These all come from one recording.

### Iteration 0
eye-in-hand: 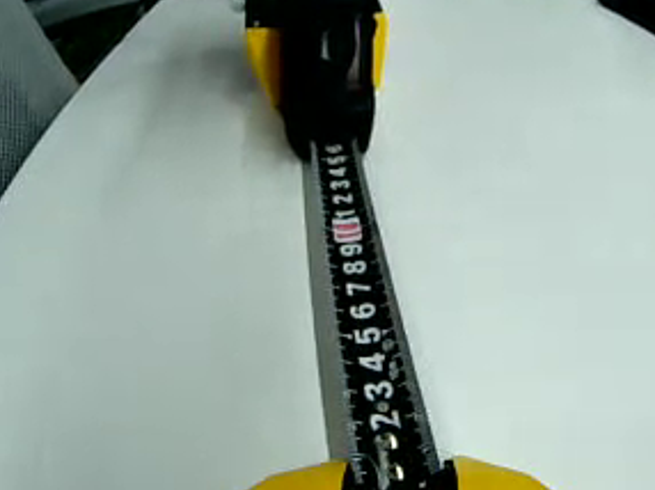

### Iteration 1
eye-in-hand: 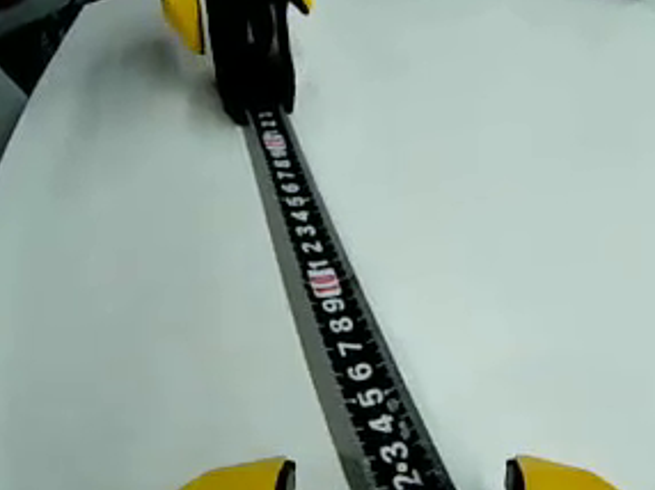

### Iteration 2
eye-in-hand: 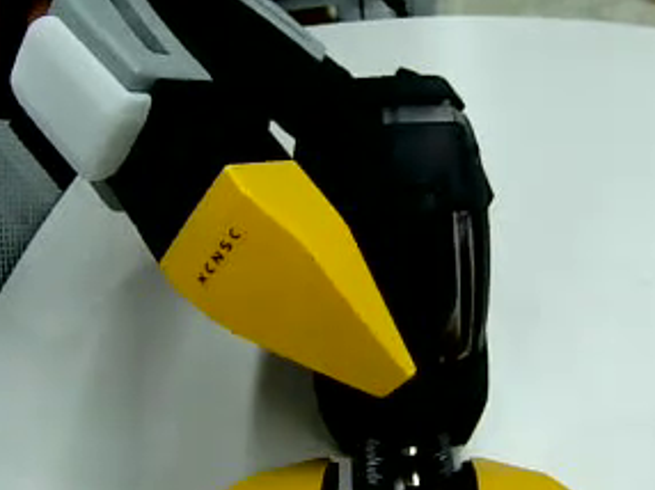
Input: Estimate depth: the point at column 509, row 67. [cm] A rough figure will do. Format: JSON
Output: {"value_cm": 36}
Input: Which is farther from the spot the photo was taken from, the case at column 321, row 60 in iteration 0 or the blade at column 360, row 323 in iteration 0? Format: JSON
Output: {"value": "case"}
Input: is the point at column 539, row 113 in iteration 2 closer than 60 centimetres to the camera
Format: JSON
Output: {"value": true}
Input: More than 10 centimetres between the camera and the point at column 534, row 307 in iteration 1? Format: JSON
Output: {"value": true}
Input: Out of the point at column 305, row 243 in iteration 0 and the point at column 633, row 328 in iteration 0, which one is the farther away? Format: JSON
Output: {"value": "point at column 305, row 243 in iteration 0"}
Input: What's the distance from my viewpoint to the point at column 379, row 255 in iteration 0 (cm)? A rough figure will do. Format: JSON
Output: {"value_cm": 18}
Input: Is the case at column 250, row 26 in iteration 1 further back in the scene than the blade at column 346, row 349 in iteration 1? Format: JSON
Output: {"value": true}
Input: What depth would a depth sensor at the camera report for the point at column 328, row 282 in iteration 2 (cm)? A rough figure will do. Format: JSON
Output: {"value_cm": 8}
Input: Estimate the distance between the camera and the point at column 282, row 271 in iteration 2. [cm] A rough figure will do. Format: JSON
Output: {"value_cm": 8}
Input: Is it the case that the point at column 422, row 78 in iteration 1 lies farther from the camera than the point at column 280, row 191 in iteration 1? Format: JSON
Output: {"value": true}
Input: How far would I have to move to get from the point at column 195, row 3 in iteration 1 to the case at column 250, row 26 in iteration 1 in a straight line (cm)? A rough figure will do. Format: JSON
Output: {"value_cm": 7}
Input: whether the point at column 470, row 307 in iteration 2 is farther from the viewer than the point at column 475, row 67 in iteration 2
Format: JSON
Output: {"value": false}
